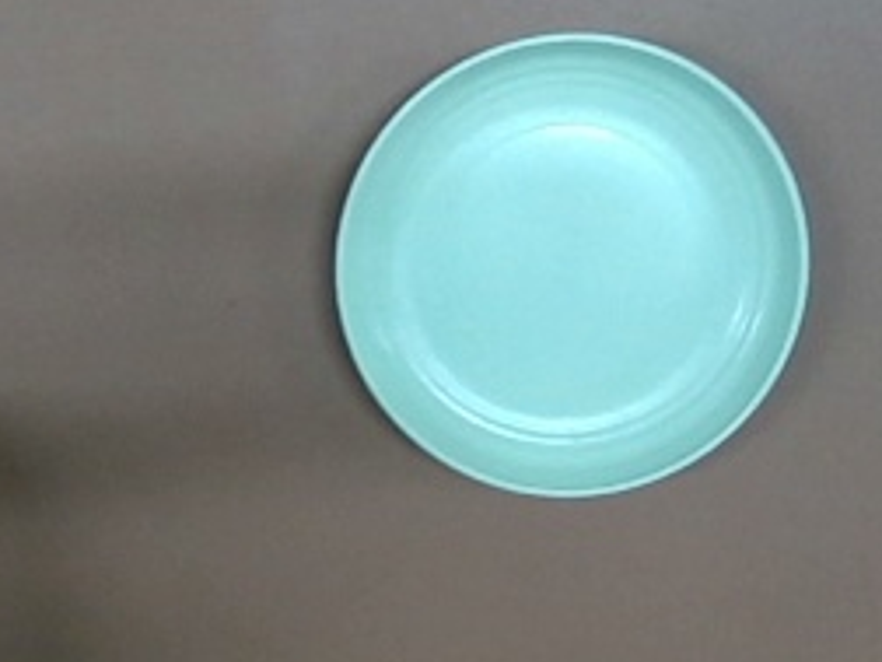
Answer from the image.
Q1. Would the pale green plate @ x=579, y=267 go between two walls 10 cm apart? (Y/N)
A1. N

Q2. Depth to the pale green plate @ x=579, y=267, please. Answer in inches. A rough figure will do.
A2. 23

